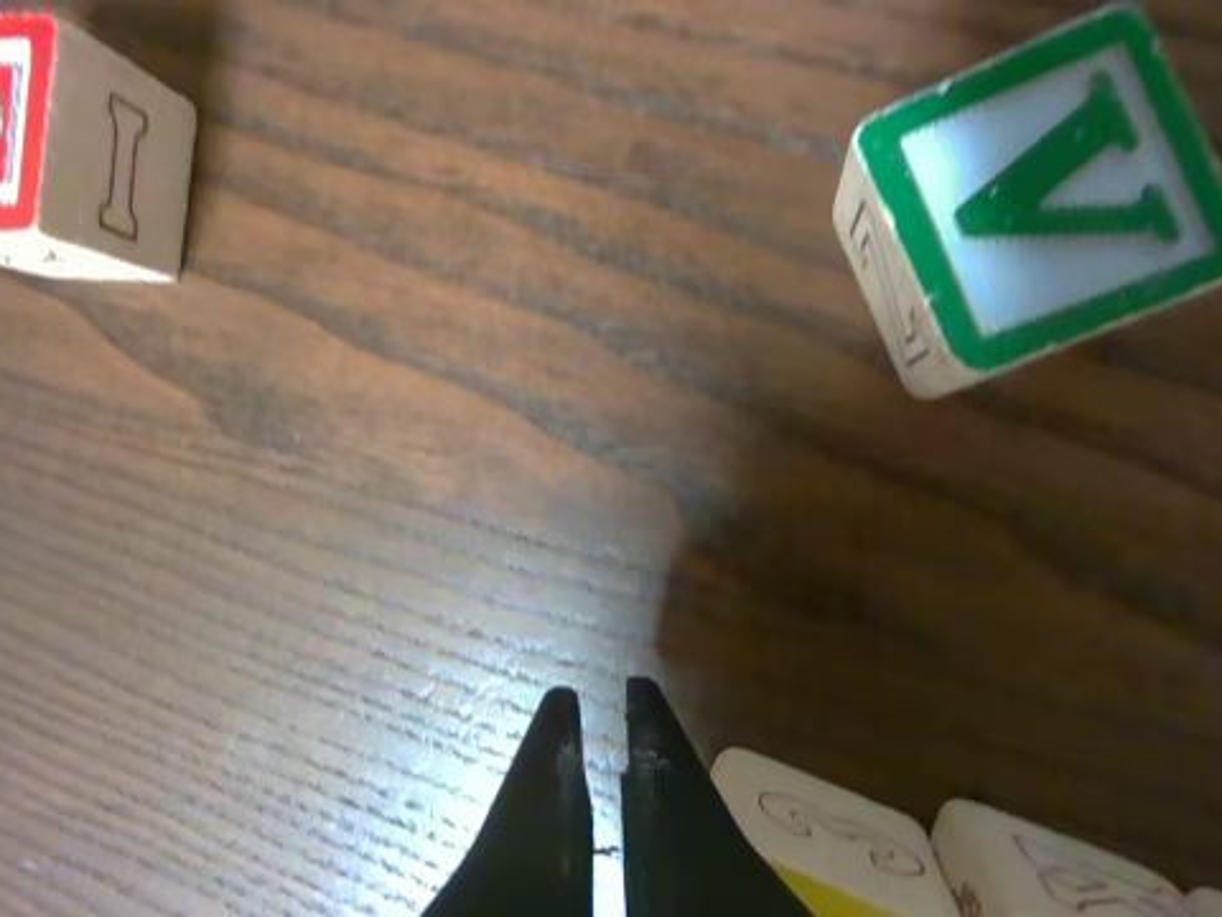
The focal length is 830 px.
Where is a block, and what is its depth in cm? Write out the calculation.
Position in the image: (1037, 215)
Endpoints: (975, 69), (1089, 337)
Apparent size = √((1089 − 975)² + (337 − 69)²) = 291 px
True size ≈ 3.0 cm
Distance from the camera = focal length × true size ÷ apparent size = 830 × 3.0 ÷ 291 = 8.6 cm
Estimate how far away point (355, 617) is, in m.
0.131
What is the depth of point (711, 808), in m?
0.066
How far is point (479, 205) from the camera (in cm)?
12.7
